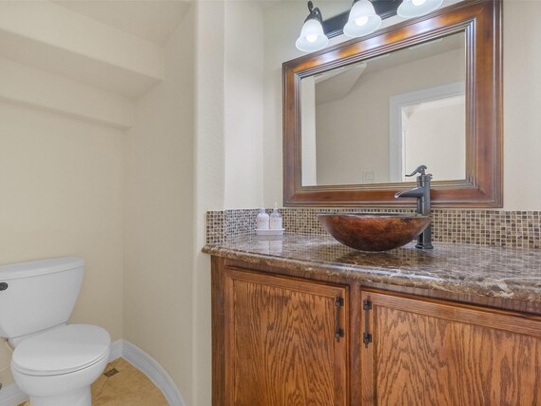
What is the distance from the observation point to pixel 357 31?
4.36ft

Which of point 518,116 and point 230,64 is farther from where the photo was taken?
point 230,64

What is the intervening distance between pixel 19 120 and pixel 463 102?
228 centimetres

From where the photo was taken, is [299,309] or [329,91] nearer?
[299,309]

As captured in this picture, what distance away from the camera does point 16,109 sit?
148 cm

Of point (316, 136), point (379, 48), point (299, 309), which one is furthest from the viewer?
point (316, 136)

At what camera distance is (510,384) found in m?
0.65

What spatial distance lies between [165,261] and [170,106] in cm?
87

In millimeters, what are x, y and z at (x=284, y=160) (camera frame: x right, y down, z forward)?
(86, -261, 1632)

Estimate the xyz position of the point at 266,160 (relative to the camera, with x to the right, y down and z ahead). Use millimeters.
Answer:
(-26, -271, 1695)

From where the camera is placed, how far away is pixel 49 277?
1.41m

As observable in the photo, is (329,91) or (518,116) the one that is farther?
(329,91)

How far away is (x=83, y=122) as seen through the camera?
173cm

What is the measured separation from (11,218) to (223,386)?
1463 mm

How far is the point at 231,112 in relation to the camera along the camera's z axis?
145cm

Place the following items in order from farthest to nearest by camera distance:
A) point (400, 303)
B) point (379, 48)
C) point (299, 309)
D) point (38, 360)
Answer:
point (379, 48)
point (38, 360)
point (299, 309)
point (400, 303)

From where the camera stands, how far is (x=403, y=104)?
135 centimetres

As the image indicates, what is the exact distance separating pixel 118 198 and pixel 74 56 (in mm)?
915

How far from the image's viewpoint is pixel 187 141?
1325 mm

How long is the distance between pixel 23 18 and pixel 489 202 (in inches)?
84.6

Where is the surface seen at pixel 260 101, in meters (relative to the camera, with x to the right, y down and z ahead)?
(-0.07, -0.64, 1.68)

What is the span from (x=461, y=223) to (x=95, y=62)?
6.41 feet

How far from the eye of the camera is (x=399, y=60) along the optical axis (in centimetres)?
133
